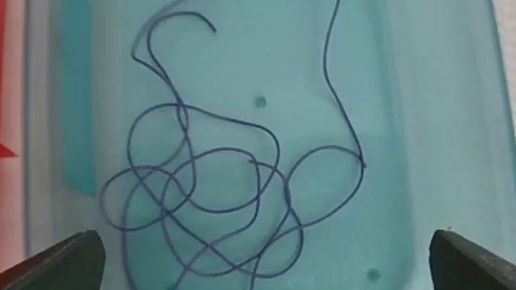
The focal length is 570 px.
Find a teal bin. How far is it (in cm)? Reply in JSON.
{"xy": [483, 114], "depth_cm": 31.1}
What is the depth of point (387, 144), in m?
0.378
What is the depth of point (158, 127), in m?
0.367
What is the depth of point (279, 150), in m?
0.371
